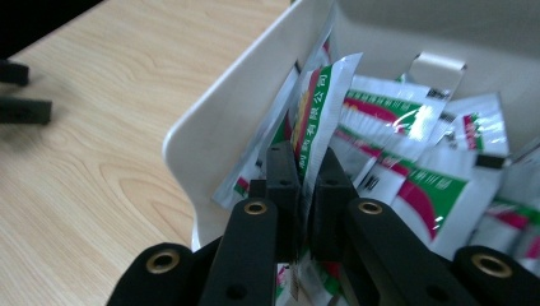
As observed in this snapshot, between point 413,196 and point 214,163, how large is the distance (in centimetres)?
7.9

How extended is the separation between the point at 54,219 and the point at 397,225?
245 millimetres

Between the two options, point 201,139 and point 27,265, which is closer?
point 201,139

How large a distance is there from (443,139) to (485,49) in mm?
47

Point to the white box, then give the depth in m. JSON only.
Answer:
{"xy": [210, 115], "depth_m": 0.105}

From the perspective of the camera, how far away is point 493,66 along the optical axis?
13.5 centimetres

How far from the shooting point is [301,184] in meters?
0.090

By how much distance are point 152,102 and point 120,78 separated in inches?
2.54

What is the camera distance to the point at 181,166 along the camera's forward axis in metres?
0.102

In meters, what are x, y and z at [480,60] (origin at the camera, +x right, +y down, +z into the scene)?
(0.105, -0.046, 0.137)

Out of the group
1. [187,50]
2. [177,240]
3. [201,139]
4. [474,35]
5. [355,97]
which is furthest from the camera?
[187,50]

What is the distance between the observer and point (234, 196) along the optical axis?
12.7 cm

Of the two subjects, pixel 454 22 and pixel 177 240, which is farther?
pixel 177 240

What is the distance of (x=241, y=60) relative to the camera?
109 mm

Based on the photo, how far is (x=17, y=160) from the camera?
250 mm

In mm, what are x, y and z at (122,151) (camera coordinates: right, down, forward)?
(-128, -1, 241)

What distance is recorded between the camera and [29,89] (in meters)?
0.311

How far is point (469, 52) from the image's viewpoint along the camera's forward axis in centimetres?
13.7
